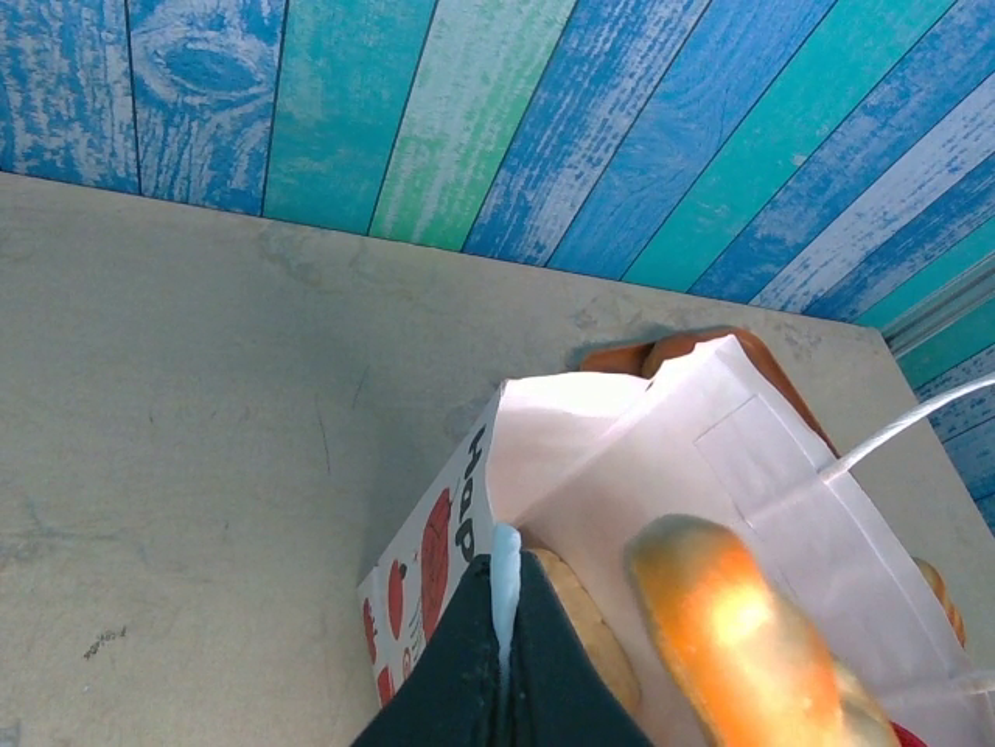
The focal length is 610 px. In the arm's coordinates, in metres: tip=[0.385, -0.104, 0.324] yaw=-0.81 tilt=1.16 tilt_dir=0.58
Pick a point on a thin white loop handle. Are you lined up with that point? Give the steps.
Thin white loop handle: pixel (855, 455)
Spot straight below the gripper: below the image
Error right in the image ≈ 0.153 m
Error up in the image ≈ 0.077 m
Image right, in the arm's axes = (cos(yaw), sin(yaw)) = (cos(-0.81), sin(-0.81)) = (0.689, -0.724)
Image up, in the arm's axes = (-sin(yaw), cos(yaw)) = (0.724, 0.689)
Move = error right × image right + error up × image up = 0.153 × (0.689, -0.724) + 0.077 × (0.724, 0.689) = (0.161, -0.058) m
New position = tip + move = (0.385, -0.104) + (0.161, -0.058) = (0.546, -0.162) m
Distance to move = √(0.161² + (-0.058)²) = 0.171 m
Lined up (within 0.02 m)? 0.171 ≥ 0.02, so no
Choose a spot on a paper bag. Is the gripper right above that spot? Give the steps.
Paper bag: pixel (689, 419)
Spot straight below the gripper: below the image
Error right in the image ≈ 0.118 m
Error up in the image ≈ 0.108 m
Image right, in the arm's axes = (cos(yaw), sin(yaw)) = (cos(-0.81), sin(-0.81)) = (0.689, -0.724)
Image up, in the arm's axes = (-sin(yaw), cos(yaw)) = (0.724, 0.689)
Move = error right × image right + error up × image up = 0.118 × (0.689, -0.724) + 0.108 × (0.724, 0.689) = (0.159, -0.011) m
New position = tip + move = (0.385, -0.104) + (0.159, -0.011) = (0.544, -0.115) m
Distance to move = √(0.159² + (-0.011)²) = 0.159 m
Lined up (within 0.02 m)? 0.159 ≥ 0.02, so no
